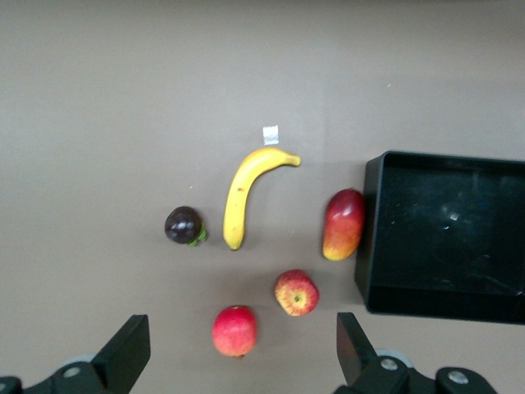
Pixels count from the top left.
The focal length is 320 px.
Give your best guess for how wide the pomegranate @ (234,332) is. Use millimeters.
around 73 mm
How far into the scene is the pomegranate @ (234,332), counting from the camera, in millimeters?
around 506 mm
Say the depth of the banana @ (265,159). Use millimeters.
around 508 mm
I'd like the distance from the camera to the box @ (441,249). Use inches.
around 21.9 in
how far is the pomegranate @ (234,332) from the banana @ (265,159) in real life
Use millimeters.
around 280 mm
